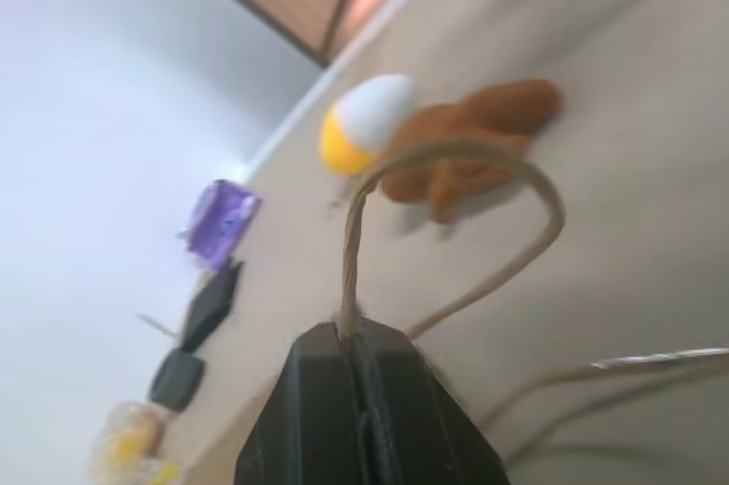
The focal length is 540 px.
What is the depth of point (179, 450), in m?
0.52
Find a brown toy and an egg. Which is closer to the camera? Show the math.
Brown toy: pixel (507, 114), depth ≈ 27.4 cm
Egg: pixel (360, 124), depth ≈ 40.8 cm
Compare the depths: 27.4 < 40.8
Closer: brown toy
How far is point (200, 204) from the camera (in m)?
0.74
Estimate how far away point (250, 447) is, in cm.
7.0
